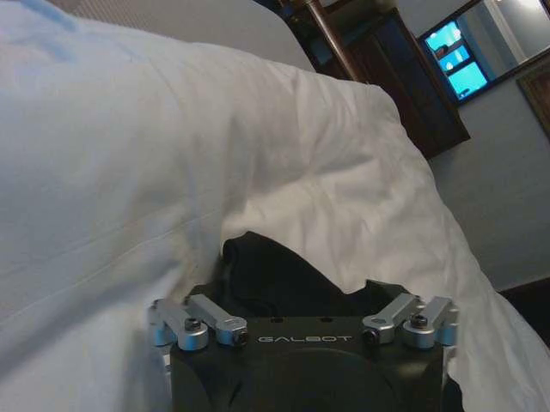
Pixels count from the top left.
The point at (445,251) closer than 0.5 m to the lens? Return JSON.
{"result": false}
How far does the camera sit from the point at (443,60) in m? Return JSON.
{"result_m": 2.822}
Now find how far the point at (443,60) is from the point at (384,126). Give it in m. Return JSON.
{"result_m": 2.282}
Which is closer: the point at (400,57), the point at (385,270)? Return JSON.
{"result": "point at (385,270)"}
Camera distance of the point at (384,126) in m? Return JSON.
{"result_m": 1.065}
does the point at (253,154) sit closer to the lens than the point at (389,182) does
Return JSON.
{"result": true}
